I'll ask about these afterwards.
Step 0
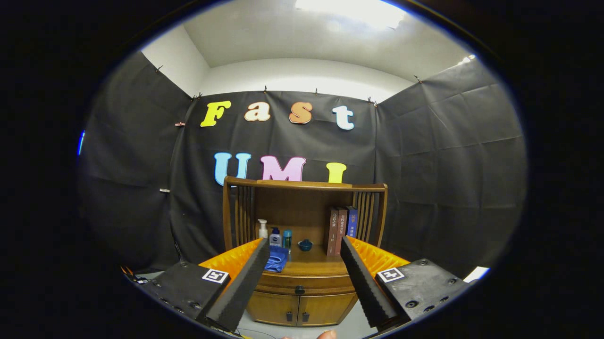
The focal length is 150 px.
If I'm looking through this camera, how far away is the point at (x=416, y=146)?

about 85.9 centimeters

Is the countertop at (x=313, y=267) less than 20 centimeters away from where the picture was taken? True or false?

false

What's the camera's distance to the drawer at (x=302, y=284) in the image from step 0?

about 41.4 centimeters

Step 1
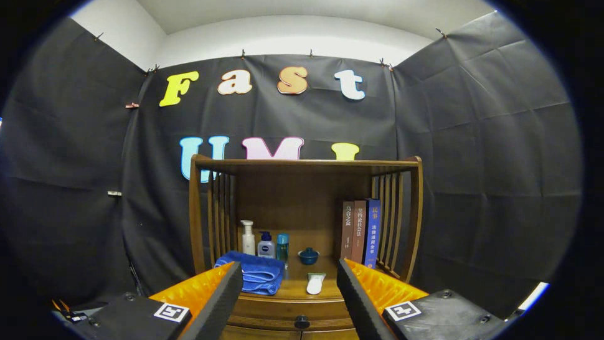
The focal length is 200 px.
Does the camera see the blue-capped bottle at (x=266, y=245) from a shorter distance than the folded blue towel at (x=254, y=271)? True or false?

false

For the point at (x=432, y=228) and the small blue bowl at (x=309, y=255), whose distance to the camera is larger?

the point at (x=432, y=228)

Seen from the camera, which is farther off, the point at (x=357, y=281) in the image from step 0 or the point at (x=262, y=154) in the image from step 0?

the point at (x=262, y=154) in the image from step 0

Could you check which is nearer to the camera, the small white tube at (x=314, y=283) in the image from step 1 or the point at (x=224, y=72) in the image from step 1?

the small white tube at (x=314, y=283) in the image from step 1

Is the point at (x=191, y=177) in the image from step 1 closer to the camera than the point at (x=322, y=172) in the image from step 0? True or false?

true

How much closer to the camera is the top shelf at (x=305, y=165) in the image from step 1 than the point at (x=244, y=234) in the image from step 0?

14.0 centimeters

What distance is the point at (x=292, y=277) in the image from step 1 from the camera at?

about 52.6 centimeters

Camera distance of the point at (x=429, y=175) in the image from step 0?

about 73.1 centimeters

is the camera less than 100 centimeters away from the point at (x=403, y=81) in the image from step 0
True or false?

false

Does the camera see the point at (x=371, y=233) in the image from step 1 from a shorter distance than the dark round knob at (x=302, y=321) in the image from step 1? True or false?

false

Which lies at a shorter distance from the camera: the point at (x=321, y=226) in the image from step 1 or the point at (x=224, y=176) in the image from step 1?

the point at (x=224, y=176) in the image from step 1

